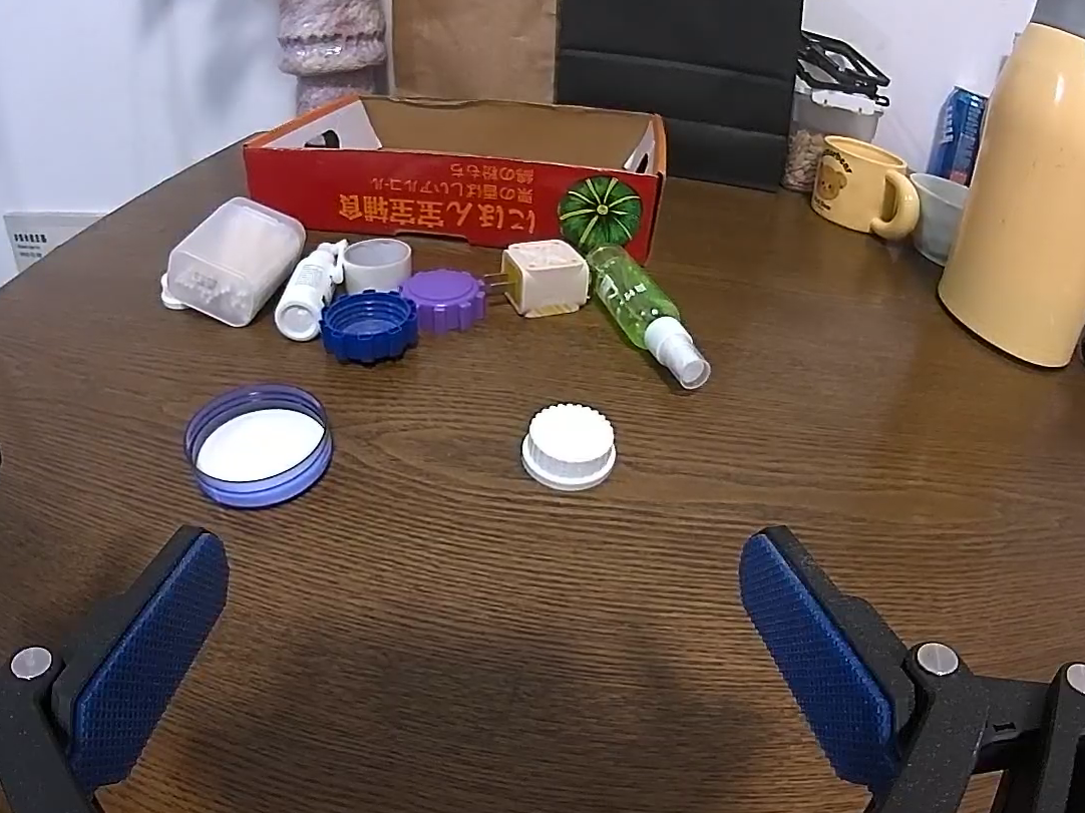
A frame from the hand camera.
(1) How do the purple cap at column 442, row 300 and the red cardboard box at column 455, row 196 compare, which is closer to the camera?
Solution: purple cap
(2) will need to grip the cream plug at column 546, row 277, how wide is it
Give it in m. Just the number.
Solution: 0.049
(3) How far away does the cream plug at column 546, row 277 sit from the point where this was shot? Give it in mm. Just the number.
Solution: 355
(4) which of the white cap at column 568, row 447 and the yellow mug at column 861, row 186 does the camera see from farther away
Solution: yellow mug
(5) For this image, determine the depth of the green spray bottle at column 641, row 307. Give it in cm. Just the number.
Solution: 32.9
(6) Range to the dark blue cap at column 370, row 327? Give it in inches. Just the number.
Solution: 13.0
